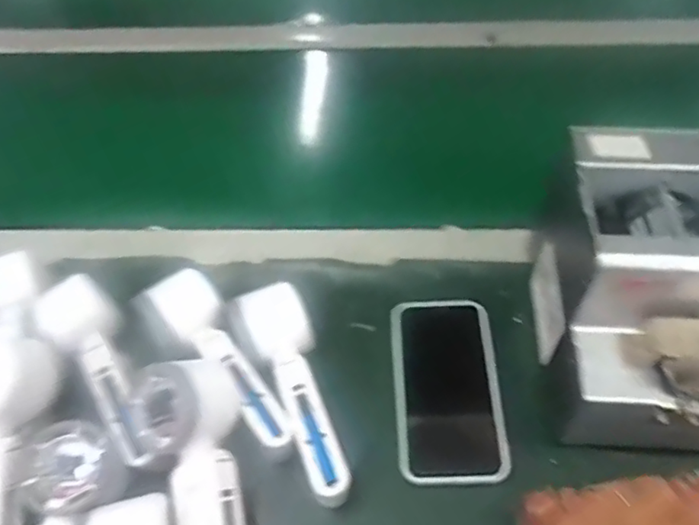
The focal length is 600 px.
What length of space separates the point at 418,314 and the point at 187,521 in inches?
8.94

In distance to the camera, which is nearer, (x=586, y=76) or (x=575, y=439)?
(x=575, y=439)

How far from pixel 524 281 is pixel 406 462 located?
7.30 inches

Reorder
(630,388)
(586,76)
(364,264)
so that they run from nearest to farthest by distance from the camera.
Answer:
(630,388), (364,264), (586,76)

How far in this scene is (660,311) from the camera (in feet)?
1.27

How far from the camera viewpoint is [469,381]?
1.497 feet

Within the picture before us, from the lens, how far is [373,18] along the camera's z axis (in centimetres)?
126.1

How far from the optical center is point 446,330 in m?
0.48

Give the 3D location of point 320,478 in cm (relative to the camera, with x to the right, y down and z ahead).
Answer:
(-1.9, 14.0, 39.2)

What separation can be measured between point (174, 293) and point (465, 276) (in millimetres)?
239

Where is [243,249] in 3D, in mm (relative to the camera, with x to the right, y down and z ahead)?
(-96, -12, 548)

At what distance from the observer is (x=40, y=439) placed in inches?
15.34

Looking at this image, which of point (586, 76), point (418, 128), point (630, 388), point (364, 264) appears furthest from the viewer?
point (418, 128)

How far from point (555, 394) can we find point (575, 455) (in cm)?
4.6

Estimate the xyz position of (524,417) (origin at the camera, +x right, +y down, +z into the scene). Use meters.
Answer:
(0.128, 0.113, 0.443)

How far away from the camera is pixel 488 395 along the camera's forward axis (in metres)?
0.45

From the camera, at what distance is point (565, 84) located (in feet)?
2.38

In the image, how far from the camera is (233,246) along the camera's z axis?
552 mm

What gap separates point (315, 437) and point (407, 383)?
8.9 centimetres

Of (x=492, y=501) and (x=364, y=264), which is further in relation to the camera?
(x=364, y=264)

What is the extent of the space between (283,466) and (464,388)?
0.14 m

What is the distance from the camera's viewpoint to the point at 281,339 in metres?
0.45

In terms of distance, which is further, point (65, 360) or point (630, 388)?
point (65, 360)
